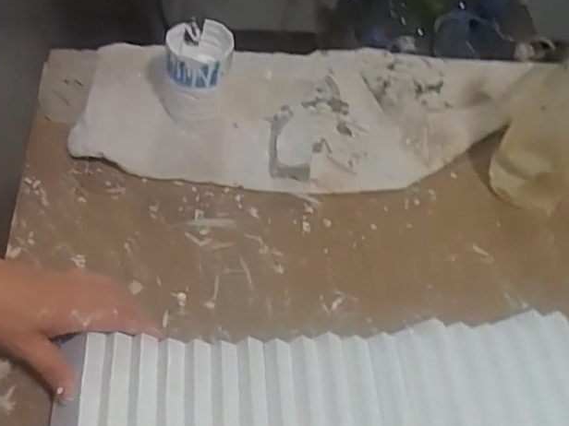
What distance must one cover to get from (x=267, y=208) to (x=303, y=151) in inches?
2.67

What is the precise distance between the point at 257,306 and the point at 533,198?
0.286m

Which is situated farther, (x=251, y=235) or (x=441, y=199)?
(x=441, y=199)

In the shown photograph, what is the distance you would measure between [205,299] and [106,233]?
10.8 cm

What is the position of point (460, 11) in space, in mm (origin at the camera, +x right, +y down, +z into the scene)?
(388, -450, 1403)

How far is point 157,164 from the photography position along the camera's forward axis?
1.919ft

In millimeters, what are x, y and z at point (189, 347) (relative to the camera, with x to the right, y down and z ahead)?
(-70, 98, 441)

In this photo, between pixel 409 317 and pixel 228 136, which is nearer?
pixel 409 317

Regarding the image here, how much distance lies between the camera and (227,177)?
1.924 ft

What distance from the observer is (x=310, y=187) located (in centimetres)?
59.7

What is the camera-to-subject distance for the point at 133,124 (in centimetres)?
60.7

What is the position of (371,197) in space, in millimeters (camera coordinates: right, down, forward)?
(84, -15, 605)

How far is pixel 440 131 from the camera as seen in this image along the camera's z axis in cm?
67.4

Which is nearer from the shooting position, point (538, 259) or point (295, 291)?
point (295, 291)

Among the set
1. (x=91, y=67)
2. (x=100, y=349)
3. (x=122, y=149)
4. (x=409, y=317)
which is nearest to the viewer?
(x=100, y=349)

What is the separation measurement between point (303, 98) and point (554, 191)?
26.7cm

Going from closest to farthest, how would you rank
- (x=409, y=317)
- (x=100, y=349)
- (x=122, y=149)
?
(x=100, y=349), (x=409, y=317), (x=122, y=149)

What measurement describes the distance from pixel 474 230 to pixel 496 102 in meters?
0.182

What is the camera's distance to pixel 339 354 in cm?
45.8

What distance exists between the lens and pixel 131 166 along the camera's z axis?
22.70 inches

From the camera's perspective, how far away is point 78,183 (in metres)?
0.562

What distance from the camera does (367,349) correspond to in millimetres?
464

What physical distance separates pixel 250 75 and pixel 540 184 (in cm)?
31.8
